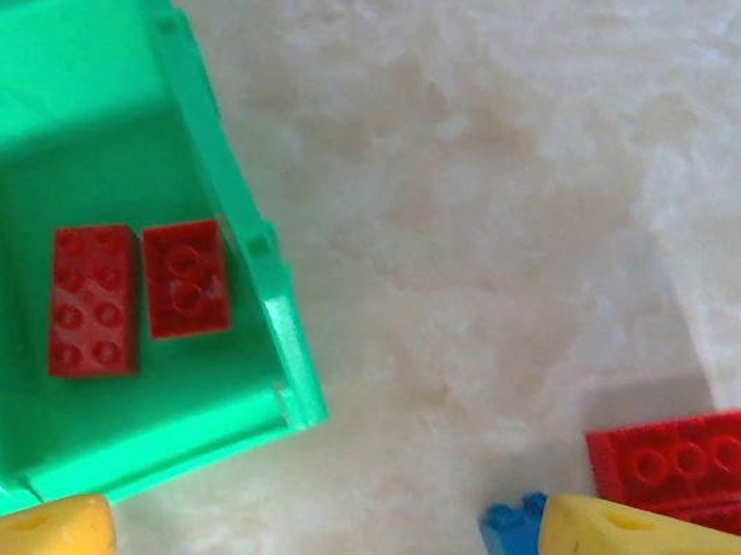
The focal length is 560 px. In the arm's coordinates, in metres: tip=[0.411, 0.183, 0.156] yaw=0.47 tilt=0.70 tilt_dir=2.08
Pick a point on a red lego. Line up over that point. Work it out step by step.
Red lego: pixel (94, 339)
Going straight down, the gripper lands at: (338, 481)
Offset right in the picture ≈ -0.099 m
Offset up in the picture ≈ 0.057 m
Picture right, in the arm's axes = (cos(yaw), sin(yaw)) = (cos(0.47), sin(0.47)) = (0.892, 0.453)
Picture up, in the arm's axes = (-sin(yaw), cos(yaw)) = (-0.453, 0.892)
Move = offset right · picture right + offset up · picture up = -0.099 · (0.892, 0.453) + 0.057 · (-0.453, 0.892) = (-0.114, 0.006) m
Goal = tip + move = (0.411, 0.183) + (-0.114, 0.006) = (0.297, 0.189) m
Length of the move = √((-0.114)² + 0.006²) = 0.114 m
Already lined up (within 0.02 m)? 0.114 ≥ 0.02, so no
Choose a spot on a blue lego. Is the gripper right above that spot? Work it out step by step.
Blue lego: pixel (509, 527)
Going straight down, the gripper lands at: (338, 481)
Offset right in the picture ≈ 0.063 m
Offset up in the picture ≈ -0.015 m
Picture right, in the arm's axes = (cos(yaw), sin(yaw)) = (cos(0.47), sin(0.47)) = (0.892, 0.453)
Picture up, in the arm's axes = (-sin(yaw), cos(yaw)) = (-0.453, 0.892)
Move = offset right · picture right + offset up · picture up = 0.063 · (0.892, 0.453) + (-0.015) · (-0.453, 0.892) = (0.063, 0.015) m
Goal = tip + move = (0.411, 0.183) + (0.063, 0.015) = (0.474, 0.198) m
Length of the move = √(0.063² + 0.015²) = 0.065 m
Lined up (within 0.02 m)? 0.065 ≥ 0.02, so no
